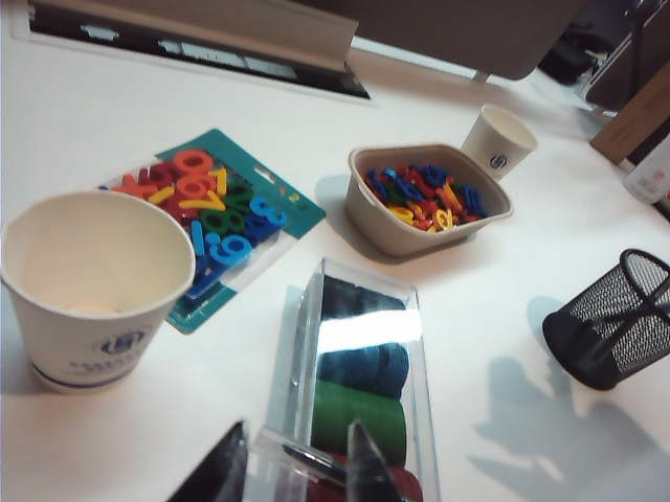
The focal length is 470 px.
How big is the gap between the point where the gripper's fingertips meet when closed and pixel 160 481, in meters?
0.171

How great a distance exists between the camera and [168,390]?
0.259 metres

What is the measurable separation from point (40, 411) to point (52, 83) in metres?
0.278

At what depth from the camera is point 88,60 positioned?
42.2 centimetres

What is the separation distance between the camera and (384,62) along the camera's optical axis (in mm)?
735

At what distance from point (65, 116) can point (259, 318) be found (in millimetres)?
220

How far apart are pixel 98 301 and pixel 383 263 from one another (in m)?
0.225

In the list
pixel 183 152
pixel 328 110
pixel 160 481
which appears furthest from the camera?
pixel 328 110

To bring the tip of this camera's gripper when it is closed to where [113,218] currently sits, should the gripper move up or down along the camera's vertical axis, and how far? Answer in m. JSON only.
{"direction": "up", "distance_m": 0.054}

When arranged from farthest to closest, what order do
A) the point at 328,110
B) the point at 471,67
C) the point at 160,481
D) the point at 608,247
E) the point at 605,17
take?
the point at 605,17 > the point at 471,67 > the point at 608,247 > the point at 328,110 > the point at 160,481

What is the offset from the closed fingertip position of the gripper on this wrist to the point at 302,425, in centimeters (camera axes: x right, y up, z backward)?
(-1.2, -4.9, -14.5)

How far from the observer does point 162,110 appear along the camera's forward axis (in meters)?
0.419

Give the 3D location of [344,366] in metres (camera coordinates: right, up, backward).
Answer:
(0.000, -0.066, -0.274)

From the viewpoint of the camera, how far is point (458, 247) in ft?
1.569

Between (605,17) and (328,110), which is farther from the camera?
(605,17)

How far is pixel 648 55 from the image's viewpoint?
0.851 m

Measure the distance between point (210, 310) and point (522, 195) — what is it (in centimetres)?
46.8

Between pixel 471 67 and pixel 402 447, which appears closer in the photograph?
pixel 402 447

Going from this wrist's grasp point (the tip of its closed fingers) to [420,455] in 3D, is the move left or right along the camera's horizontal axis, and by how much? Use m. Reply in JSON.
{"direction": "right", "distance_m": 0.051}

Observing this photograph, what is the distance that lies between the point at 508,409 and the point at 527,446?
2.7 cm

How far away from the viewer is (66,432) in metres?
0.225

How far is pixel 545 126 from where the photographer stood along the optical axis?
871 mm

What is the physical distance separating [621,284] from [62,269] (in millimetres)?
398

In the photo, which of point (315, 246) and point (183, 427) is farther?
point (315, 246)

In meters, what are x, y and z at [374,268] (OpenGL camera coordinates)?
(0.025, -0.013, -0.400)

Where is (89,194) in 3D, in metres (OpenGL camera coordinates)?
(-0.115, 0.026, -0.216)

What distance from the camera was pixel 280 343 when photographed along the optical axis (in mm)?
310
